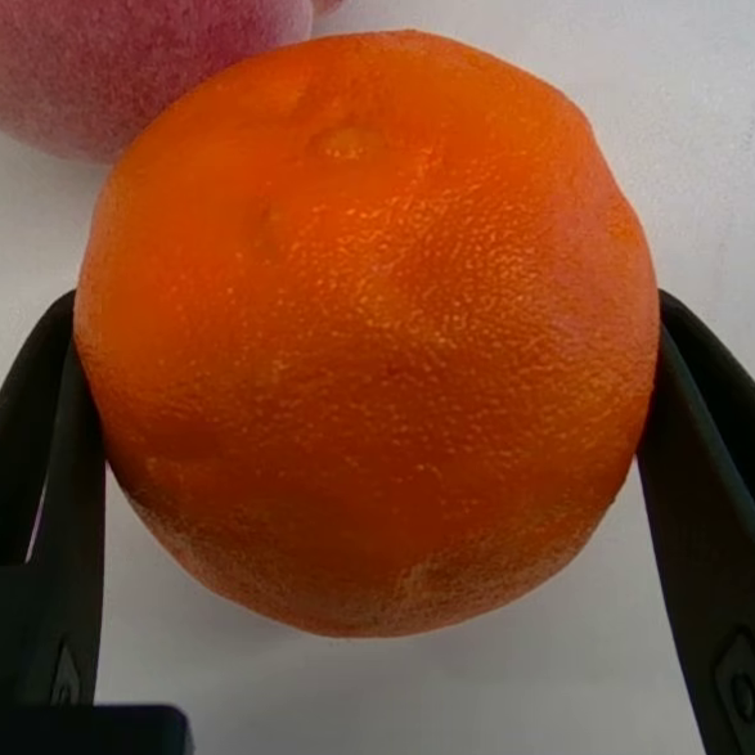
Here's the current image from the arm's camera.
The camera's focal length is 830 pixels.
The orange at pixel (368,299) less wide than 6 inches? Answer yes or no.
yes
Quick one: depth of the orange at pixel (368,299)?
3.1 inches
